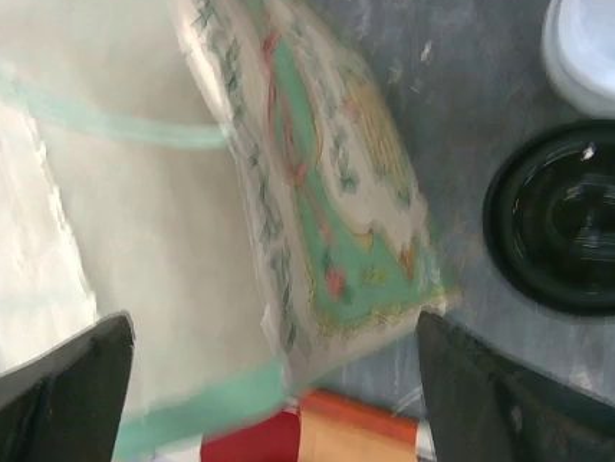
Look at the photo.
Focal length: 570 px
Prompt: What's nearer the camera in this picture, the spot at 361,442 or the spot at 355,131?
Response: The nearer one is the spot at 355,131.

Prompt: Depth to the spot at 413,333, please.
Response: 39.8 centimeters, roughly.

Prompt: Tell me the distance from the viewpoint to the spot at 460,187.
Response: 38.5 centimeters from the camera.

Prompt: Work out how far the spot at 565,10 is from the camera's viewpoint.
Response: Estimated at 26.4 centimeters.

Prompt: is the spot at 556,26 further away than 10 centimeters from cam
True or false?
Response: true

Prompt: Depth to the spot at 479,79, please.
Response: 38.1 centimeters or so.

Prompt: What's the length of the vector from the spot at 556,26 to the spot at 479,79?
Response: Around 11.5 centimeters, point to point.

